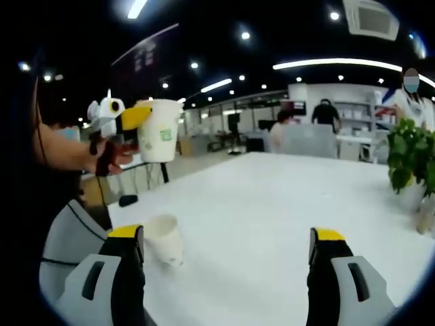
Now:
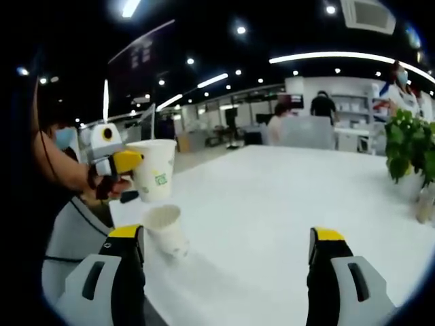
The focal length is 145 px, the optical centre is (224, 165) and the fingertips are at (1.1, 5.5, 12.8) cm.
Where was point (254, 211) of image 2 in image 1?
[253, 220]
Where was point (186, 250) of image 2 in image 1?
[182, 260]
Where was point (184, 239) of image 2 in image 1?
[180, 249]
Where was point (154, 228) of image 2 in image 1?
[151, 236]
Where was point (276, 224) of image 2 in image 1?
[275, 232]
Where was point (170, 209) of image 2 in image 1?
[166, 219]
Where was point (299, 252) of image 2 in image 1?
[299, 257]
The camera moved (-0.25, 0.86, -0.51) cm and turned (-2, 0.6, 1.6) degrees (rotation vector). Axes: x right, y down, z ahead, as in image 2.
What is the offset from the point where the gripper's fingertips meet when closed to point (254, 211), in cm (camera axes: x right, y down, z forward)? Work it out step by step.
Same point in image 1: (253, 220)
Lens distortion: small
Corrected for the turn = (253, 220) rotated by (2, -0.6, -1.6) degrees = (253, 213)
Parallax in y = 213 − 211 = 2 px, too small to triangulate
Depth ≈ 37.8 cm
Right of the camera ≈ 8.2 cm
Down from the camera ≈ 12.8 cm
Offset = (right, down, depth) − fingertips = (8.2, 12.8, 37.8) − (1.1, 5.5, 12.8) = (7.1, 7.3, 25.0) cm
Would the fingertips close on that exact spot? no
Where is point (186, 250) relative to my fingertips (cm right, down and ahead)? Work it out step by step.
Same point in image 1: (182, 260)
Lens distortion: too large to triangulate
Depth ≈ 23.6 cm
Right of the camera ≈ -7.3 cm
Down from the camera ≈ 16.5 cm
Offset = (right, down, depth) − fingertips = (-7.3, 16.5, 23.6) − (1.1, 5.5, 12.8) = (-8.4, 11.0, 10.8) cm
Would the fingertips close on that exact spot? no
